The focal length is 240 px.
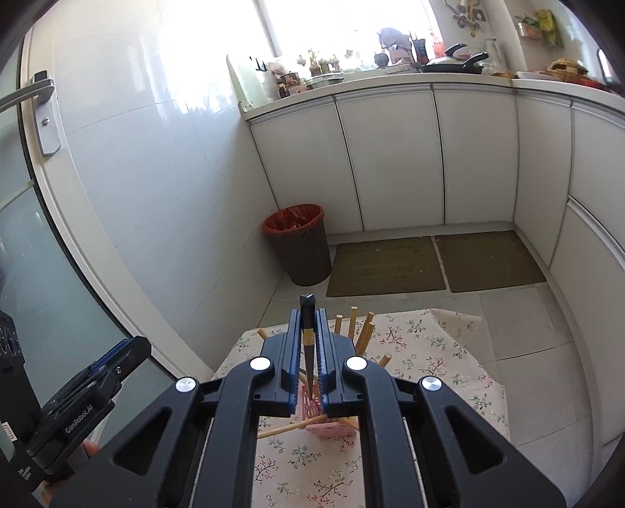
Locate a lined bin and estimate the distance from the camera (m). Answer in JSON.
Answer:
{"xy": [301, 242], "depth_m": 0.929}

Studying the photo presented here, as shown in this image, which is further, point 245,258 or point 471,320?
point 245,258

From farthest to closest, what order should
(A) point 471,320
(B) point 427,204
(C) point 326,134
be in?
(B) point 427,204 > (C) point 326,134 > (A) point 471,320

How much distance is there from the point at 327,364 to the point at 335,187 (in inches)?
40.64

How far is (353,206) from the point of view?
1.080 m

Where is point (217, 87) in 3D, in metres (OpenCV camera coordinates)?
(-0.357, -0.671, 0.722)

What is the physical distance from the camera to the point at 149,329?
0.376 meters

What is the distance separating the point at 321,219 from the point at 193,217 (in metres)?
0.484

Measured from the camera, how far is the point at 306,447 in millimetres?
317

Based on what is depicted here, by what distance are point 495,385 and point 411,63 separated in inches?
56.61

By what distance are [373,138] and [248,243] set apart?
0.656 m

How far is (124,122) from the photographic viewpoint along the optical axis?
39.5 cm

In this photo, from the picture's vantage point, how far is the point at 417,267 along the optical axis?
0.956 meters

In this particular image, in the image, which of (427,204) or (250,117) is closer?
(250,117)

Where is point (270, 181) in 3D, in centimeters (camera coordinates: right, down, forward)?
(-18.1, -36.6, 109.8)

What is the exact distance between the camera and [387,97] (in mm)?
738

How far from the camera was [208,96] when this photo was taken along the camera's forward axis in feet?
2.231

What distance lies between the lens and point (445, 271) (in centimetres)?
89.1
